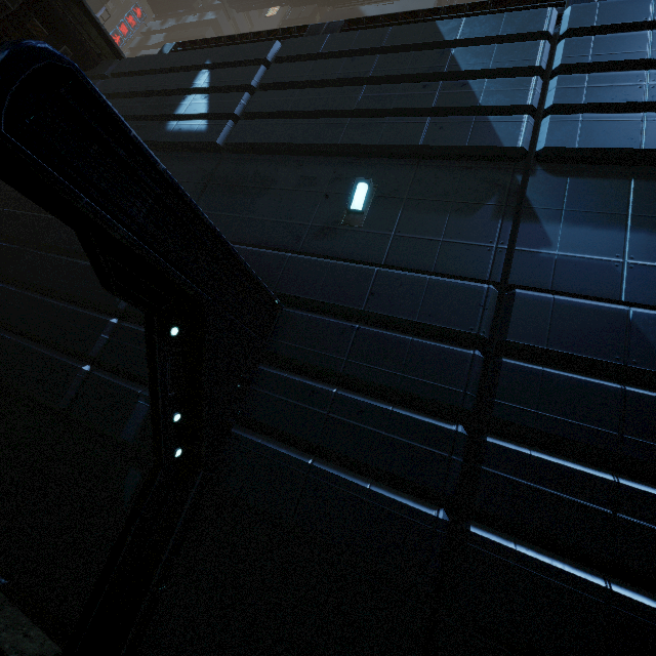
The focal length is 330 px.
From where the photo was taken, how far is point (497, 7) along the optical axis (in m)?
7.25

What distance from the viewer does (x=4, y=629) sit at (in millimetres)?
3965

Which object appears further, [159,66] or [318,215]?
[159,66]

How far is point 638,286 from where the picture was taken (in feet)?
13.2

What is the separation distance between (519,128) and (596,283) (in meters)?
2.78

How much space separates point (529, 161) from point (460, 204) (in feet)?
4.82

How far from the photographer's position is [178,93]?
28.3 ft

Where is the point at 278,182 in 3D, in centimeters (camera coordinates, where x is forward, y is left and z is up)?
(646, 98, 286)

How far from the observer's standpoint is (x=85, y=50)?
33.3 feet

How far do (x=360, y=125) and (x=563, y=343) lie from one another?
16.7 feet

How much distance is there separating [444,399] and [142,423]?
4.28 m

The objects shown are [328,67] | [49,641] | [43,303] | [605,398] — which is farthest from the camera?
[328,67]

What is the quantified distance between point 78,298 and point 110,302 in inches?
37.0

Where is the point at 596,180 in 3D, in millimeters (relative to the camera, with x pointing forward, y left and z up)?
(4699, -3840, 2107)

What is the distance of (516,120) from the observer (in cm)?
523

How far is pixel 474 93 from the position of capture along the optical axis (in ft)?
18.7

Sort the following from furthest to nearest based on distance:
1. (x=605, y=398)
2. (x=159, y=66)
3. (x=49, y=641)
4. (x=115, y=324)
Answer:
(x=159, y=66) > (x=115, y=324) > (x=49, y=641) > (x=605, y=398)

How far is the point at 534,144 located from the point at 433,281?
10.8 feet

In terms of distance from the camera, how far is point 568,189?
4766 millimetres

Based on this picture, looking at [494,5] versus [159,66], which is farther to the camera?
[159,66]

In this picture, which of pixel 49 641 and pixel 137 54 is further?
pixel 137 54

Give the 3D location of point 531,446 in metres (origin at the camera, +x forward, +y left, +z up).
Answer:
(3.66, -2.27, -1.32)

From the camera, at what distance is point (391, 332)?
14.6ft
